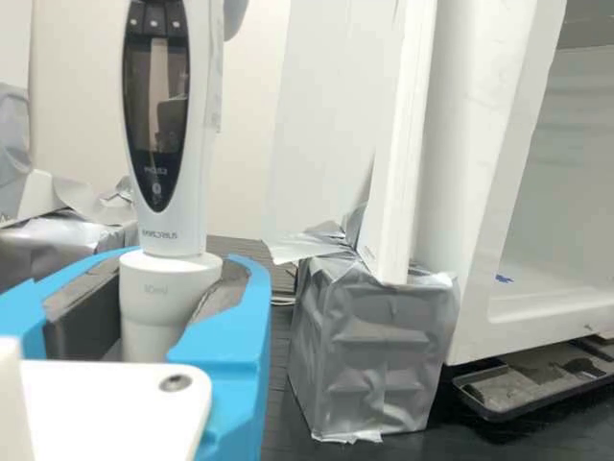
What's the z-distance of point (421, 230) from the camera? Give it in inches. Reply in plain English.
Point (421, 230) appears at a camera distance of 13.5in.

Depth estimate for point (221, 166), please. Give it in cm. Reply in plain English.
The camera sees point (221, 166) at a depth of 100.5cm.

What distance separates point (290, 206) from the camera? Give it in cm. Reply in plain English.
Measured from the camera, point (290, 206) is 52.1cm away.

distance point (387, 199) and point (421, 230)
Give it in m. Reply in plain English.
In the real scene, point (387, 199) and point (421, 230) are separated by 0.084m, point to point.

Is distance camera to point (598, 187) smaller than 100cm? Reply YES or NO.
YES

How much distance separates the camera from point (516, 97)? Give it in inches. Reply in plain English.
Measured from the camera, point (516, 97) is 11.0in away.

